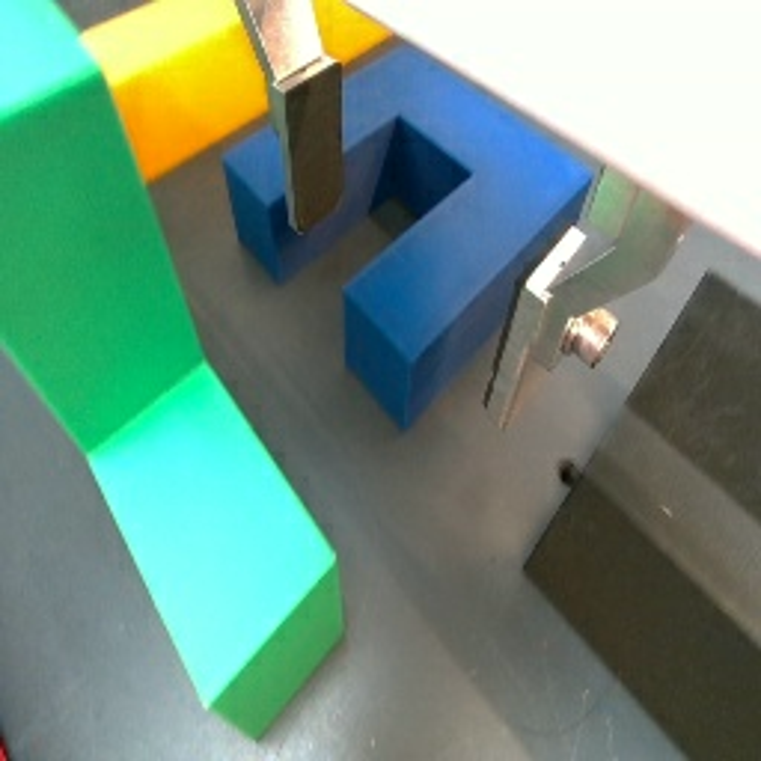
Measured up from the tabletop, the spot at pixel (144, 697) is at 0 cm.
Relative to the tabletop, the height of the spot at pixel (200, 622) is 5 cm.
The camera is 14 cm above the tabletop.
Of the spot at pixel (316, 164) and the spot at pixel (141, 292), the spot at pixel (316, 164) is lower.
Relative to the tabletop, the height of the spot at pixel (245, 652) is 4 cm.
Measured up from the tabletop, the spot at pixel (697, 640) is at 4 cm.
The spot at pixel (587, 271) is 6 cm above the tabletop.
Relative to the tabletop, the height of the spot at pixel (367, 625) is 0 cm.
